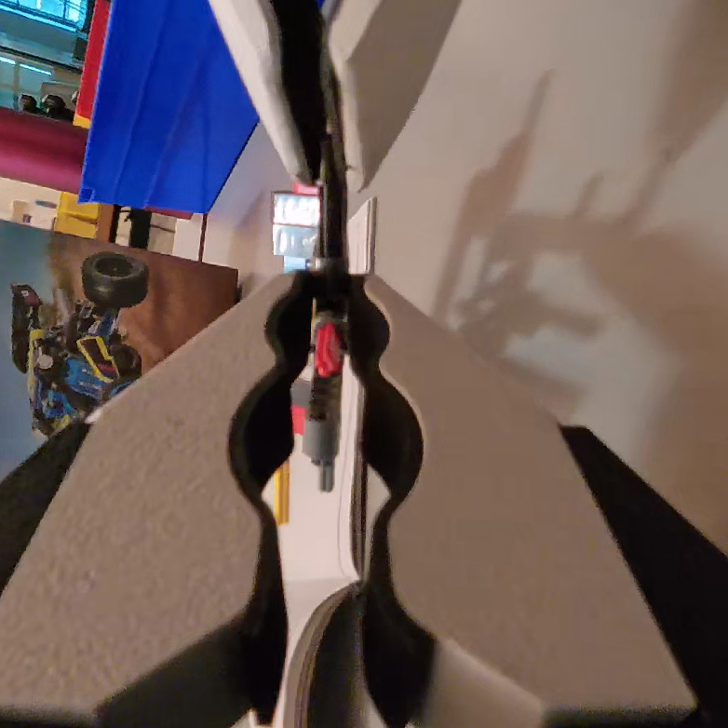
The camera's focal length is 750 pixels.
> distance from camera to pixel <430, 586> (millimetres)? Return JSON.
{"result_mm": 75}
> Less than 38 millimetres from the camera: is that where pixel <171, 677> is? Return JSON.
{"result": false}
> How far back from the lens is pixel <128, 145> (millimetres)? Return JSON.
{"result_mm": 512}
> Using depth, how far is pixel <337, 77> from pixel <171, 677> (millimetres)? Return JSON.
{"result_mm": 88}
> For this image, determine the depth of pixel <718, 33>. In millimetres, please. Return JSON.
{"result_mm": 139}
> i need the depth for pixel <118, 60>
In millimetres, please. Return JSON.
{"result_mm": 422}
> Does pixel <708, 558> appear closer to the camera than pixel <337, 77> in this picture? Return JSON.
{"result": true}
